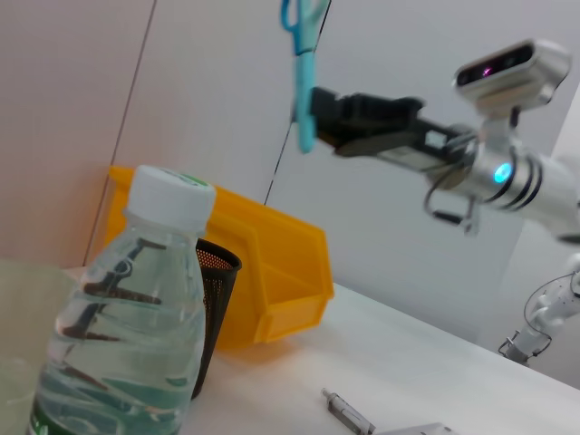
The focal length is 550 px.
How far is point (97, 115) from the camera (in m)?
0.560
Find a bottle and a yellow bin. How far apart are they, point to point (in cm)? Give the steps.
Bottle: pixel (120, 373), depth: about 20.0 cm
Yellow bin: pixel (283, 290), depth: about 58.9 cm
Difference across the image: about 6.2 cm
Depth difference = 58.9 - 20.0 = 38.9 cm
Distance = sqrt(difference across the image^2 + depth difference^2) = sqrt(6.2^2 + 38.9^2) = 39.4 cm
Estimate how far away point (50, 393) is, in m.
0.201
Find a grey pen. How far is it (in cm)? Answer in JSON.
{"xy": [341, 410], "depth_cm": 45.2}
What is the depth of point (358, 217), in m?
0.912
